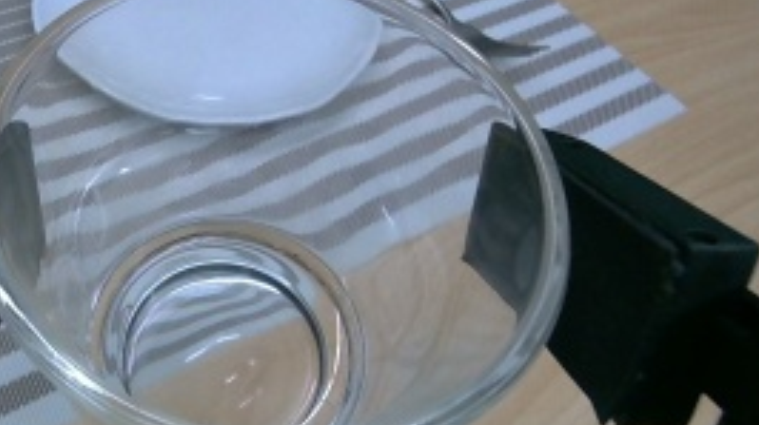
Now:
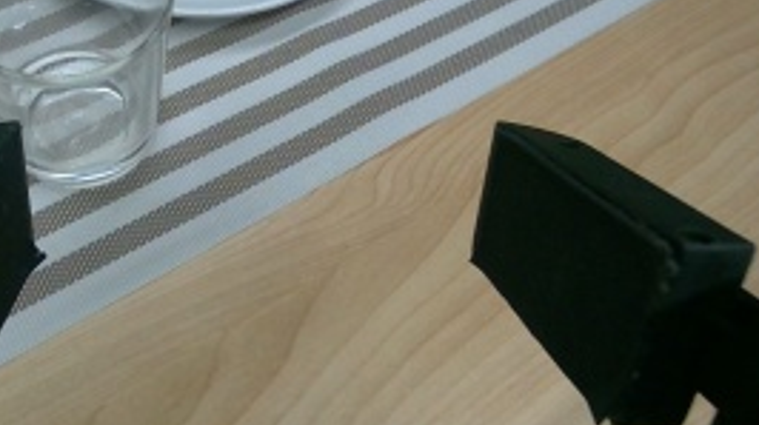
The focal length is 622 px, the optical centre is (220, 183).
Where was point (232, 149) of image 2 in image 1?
hidden
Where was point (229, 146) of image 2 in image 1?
hidden
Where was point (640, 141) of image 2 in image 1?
hidden
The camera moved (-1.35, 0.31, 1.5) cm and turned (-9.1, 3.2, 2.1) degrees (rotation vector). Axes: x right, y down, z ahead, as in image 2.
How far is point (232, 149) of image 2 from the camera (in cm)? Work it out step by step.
Match in image 1: hidden, so can't triangulate
Depth by eye ~ 27.3 cm
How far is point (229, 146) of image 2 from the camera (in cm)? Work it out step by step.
Match in image 1: hidden, so can't triangulate
Depth by eye ~ 27.3 cm
